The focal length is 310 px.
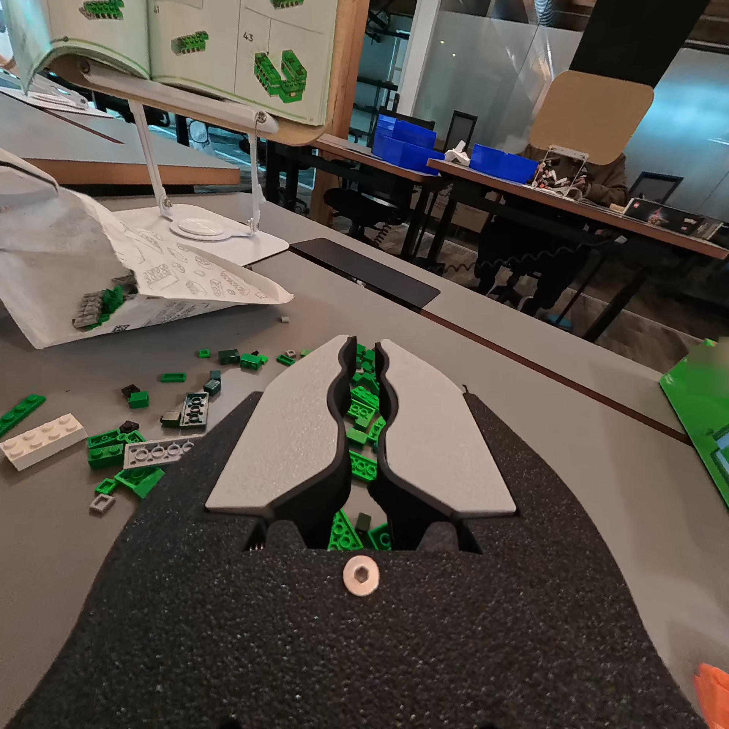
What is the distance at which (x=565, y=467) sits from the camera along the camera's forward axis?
0.880 feet

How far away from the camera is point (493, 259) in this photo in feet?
5.003

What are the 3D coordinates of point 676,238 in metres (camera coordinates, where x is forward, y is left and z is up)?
(1.140, -1.162, 0.470)

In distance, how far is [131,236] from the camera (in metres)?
0.249

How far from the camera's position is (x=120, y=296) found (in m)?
0.277

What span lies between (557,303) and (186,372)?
335.1cm

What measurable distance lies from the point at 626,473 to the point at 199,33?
616 mm

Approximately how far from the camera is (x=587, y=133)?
1165 millimetres

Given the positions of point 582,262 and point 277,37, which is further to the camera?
point 582,262

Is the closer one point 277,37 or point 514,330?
point 277,37

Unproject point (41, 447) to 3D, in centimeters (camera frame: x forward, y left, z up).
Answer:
(17.3, 18.3, -4.7)

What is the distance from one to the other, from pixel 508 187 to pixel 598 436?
1.377 meters

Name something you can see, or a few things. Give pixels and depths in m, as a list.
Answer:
- white stand (205, 232): 0.450 m
- bag (59, 276): 0.255 m
- open instruction booklet (221, 51): 0.333 m
- white brick (39, 439): 0.175 m

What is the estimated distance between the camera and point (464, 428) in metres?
0.082

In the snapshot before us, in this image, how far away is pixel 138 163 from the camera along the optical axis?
0.523 m

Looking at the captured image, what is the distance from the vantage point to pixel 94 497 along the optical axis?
16.8 centimetres

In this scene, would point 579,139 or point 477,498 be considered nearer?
point 477,498

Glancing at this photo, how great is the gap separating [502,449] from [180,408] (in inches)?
8.86
